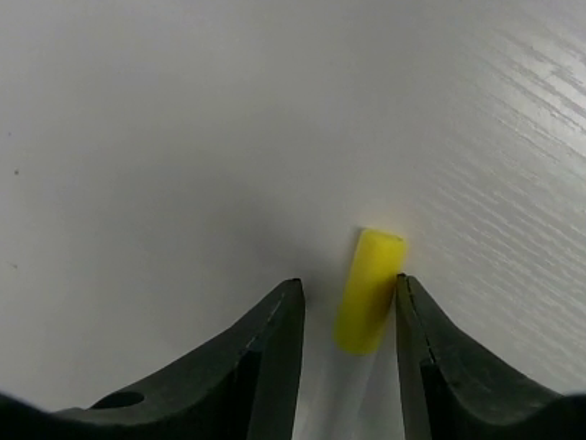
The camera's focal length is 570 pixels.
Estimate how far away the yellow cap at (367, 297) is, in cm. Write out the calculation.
True span ~ 3.4 cm
Opposite edges: (352, 354), (385, 231)
Span in the image = sqrt((385 - 352)**2 + (354 - 231)**2) = 127 px
Distance = focal length * true span / span in the image = 570 * 3.4 / 127 = 15.3 cm
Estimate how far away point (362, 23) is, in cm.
14.1
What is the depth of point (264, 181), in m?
0.147
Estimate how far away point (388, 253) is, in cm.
14.5
